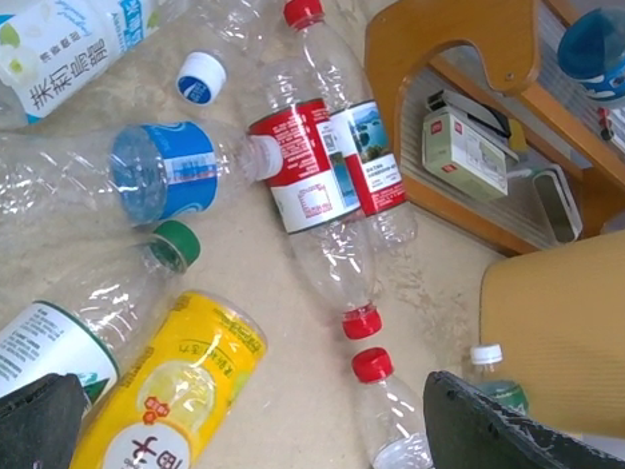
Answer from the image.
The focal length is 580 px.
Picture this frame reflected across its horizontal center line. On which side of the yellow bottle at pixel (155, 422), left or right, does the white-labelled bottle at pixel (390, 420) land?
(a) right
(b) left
a
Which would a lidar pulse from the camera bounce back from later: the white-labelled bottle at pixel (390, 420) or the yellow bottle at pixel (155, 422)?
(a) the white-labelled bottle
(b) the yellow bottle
a
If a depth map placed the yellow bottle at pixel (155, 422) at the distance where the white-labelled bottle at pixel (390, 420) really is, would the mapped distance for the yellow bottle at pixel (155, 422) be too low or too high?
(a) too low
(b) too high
b
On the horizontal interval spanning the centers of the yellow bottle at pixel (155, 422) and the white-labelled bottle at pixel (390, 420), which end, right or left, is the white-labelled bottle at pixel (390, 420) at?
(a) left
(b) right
b
